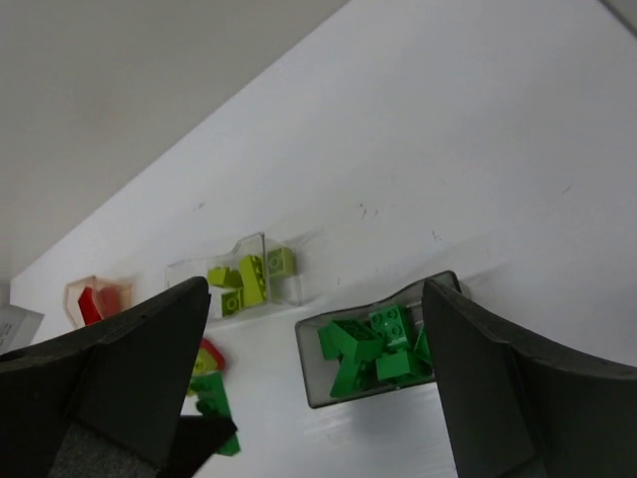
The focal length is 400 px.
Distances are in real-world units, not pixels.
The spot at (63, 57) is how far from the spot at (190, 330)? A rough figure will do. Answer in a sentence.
A straight line from the spot at (190, 330) to the spot at (63, 57) would be 0.52 meters long.

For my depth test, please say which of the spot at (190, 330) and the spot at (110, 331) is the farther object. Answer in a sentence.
In this photo, of the spot at (190, 330) and the spot at (110, 331), the more distant one is the spot at (190, 330).

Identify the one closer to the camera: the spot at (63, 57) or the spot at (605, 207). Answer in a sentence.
When the spot at (63, 57) and the spot at (605, 207) are compared by distance to the camera, the closer is the spot at (605, 207).

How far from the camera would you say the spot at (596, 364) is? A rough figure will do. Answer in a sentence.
The depth of the spot at (596, 364) is 0.07 meters.

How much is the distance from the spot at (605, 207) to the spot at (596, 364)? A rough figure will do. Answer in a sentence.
The spot at (605, 207) and the spot at (596, 364) are 0.32 meters apart.

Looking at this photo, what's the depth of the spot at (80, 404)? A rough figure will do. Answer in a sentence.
Looking through the camera, the spot at (80, 404) is about 0.07 meters away.

